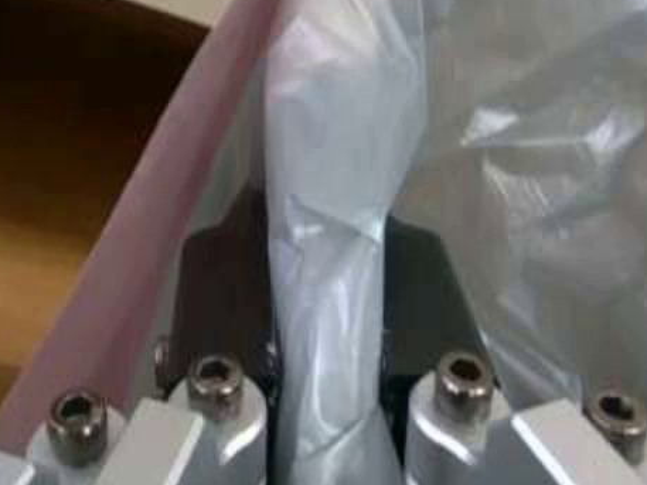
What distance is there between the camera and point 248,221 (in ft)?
0.414

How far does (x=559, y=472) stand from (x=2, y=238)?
0.437 m

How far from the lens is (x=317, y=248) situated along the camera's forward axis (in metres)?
0.110

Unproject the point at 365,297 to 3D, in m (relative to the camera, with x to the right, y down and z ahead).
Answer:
(0.006, 0.006, 0.109)

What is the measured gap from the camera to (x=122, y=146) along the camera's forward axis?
53.3 centimetres

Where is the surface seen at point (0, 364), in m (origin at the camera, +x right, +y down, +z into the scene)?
(-0.197, 0.056, 0.402)

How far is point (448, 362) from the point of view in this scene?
100 mm

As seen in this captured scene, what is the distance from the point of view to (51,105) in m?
0.523

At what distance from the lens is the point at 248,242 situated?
4.82 inches

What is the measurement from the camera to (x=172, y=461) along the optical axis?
0.262 ft

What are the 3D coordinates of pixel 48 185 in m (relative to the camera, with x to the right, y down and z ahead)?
(-0.200, -0.031, 0.482)

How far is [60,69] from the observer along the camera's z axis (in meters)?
0.546

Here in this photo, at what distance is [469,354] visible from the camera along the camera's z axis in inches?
4.05
